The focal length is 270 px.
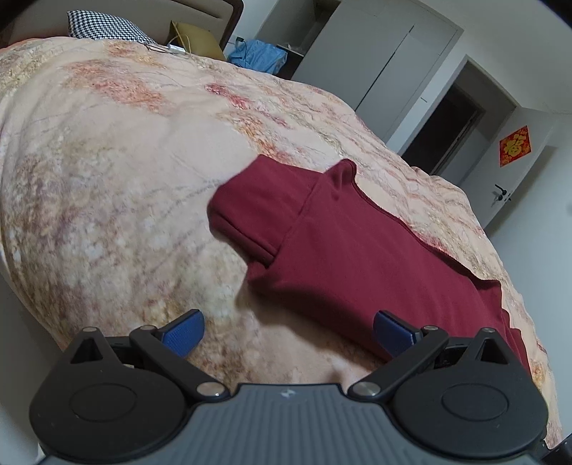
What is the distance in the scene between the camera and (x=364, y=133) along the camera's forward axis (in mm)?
1361

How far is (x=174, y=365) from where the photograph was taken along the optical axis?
0.069 metres

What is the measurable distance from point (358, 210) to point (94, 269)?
0.282 m

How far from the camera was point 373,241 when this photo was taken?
0.832 feet

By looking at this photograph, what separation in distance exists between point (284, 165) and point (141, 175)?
165 millimetres

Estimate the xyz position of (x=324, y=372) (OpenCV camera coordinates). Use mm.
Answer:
(21, 77, 152)

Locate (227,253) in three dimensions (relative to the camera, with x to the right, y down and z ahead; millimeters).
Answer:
(-43, 4, 180)

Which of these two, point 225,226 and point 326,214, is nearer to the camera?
point 225,226

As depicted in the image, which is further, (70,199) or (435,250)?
(435,250)

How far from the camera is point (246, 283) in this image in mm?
173

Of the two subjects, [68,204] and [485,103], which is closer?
[68,204]

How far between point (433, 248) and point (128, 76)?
565mm

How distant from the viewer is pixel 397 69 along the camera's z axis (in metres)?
2.195

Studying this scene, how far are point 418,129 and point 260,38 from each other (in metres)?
2.004

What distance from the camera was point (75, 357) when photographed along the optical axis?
6.2 cm

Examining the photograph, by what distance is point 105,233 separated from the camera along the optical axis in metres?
0.152

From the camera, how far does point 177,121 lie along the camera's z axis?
10.46 inches

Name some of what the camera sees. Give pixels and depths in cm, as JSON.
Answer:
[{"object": "peach floral quilt", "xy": [118, 172], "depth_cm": 17.6}, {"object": "dark red garment", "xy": [343, 250], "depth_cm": 21.3}]
